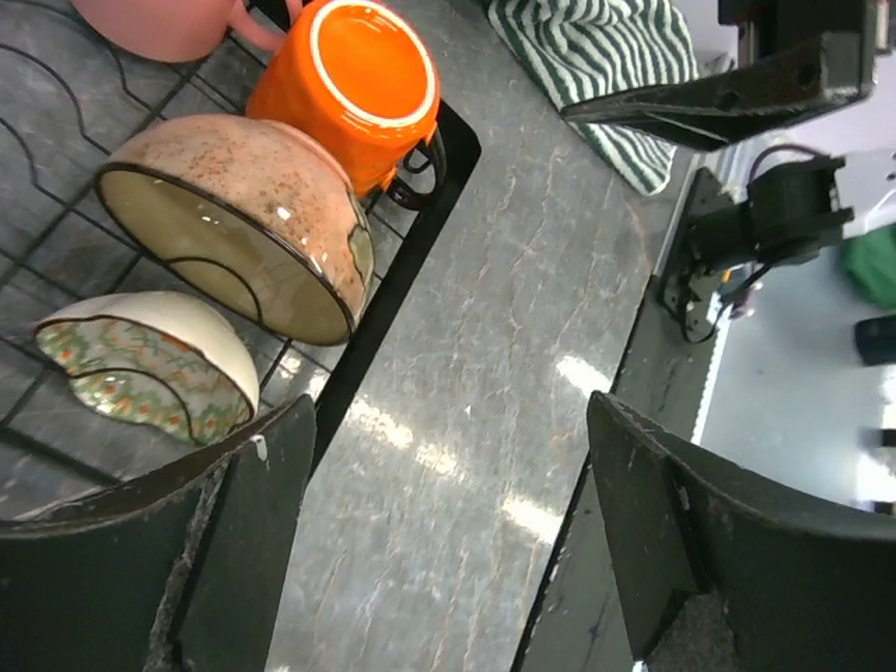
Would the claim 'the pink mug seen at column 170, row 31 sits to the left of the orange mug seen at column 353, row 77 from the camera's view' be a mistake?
No

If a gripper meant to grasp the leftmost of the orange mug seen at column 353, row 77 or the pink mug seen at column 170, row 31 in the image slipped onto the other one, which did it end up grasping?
The orange mug

